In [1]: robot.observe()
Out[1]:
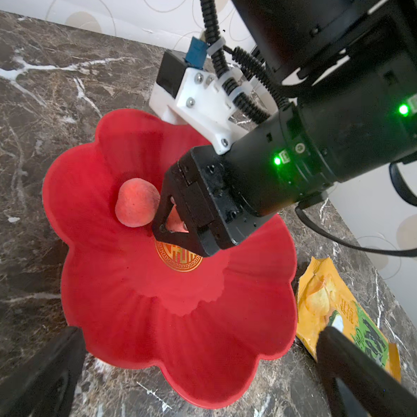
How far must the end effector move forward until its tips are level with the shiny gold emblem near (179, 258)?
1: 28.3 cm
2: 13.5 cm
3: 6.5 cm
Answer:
2
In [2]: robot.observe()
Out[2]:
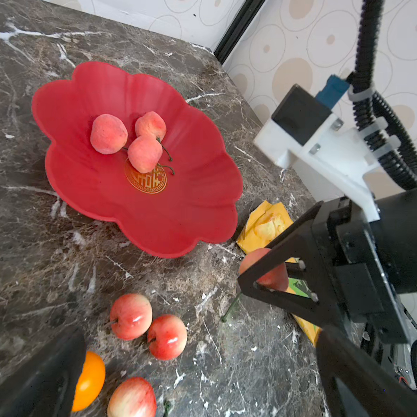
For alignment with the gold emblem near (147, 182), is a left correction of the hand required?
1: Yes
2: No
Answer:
1
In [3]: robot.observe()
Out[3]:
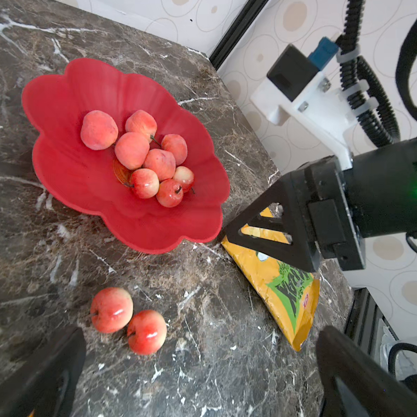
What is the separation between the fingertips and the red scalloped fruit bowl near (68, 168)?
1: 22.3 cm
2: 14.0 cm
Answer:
1
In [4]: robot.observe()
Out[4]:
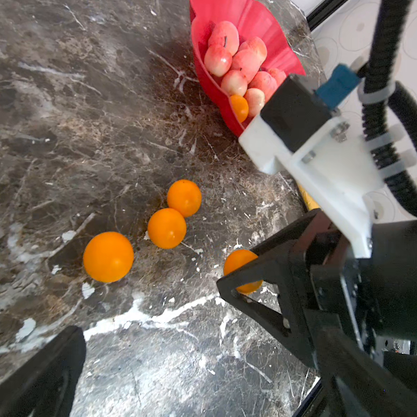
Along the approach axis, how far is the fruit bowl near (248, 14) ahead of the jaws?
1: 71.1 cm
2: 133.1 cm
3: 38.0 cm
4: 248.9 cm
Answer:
3
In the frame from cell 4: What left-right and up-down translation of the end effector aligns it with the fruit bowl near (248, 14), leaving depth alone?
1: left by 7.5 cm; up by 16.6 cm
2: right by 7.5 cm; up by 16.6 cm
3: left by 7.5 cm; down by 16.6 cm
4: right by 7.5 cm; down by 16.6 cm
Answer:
2
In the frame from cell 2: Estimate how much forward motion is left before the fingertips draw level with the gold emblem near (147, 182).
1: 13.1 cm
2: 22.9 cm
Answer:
2
